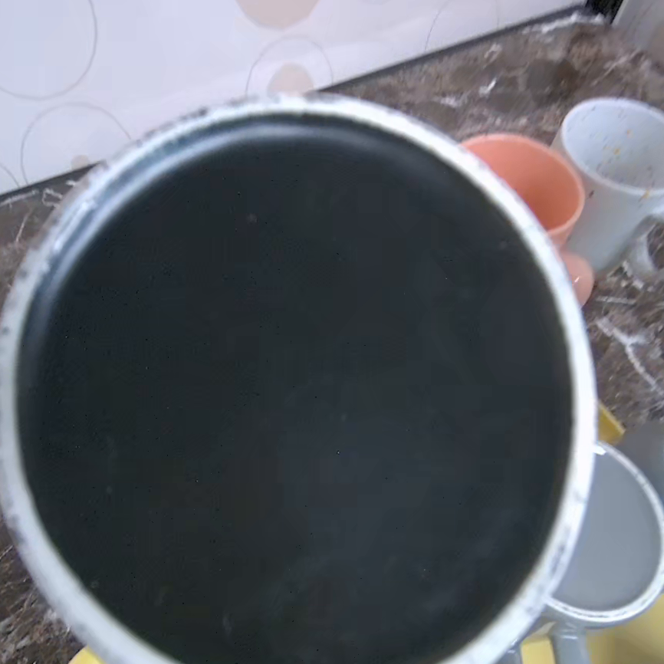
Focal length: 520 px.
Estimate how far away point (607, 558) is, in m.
0.206
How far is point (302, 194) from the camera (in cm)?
7.4
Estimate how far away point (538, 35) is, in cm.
57.4
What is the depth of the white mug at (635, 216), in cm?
35.0
